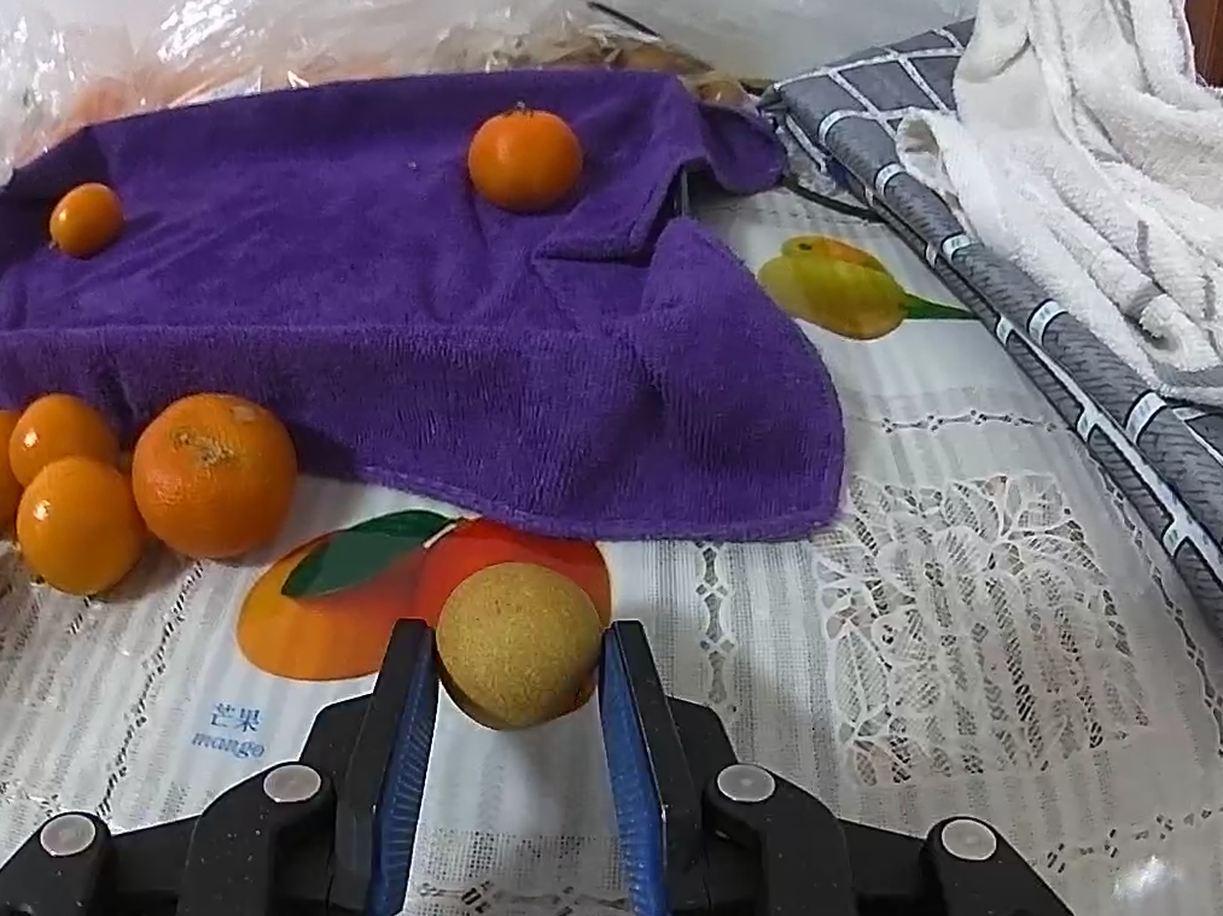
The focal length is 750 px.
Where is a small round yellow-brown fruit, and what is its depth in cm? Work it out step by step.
Location: (519, 631)
Endpoints: (500, 564), (541, 722)
Size in the image = √((541 − 500)² + (722 − 564)²) = 163 px
Actual size ≈ 2.6 cm
Depth = focal length × actual size / size in the image = 750 × 2.6 / 163 = 12.0 cm
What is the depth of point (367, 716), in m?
0.091
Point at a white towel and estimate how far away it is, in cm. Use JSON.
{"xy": [1090, 42], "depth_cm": 16.5}
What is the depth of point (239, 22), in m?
0.347
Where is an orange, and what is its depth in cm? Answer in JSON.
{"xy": [211, 462], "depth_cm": 15.6}
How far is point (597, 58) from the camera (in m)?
0.326
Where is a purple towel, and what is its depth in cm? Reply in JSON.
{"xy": [580, 369], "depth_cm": 15.5}
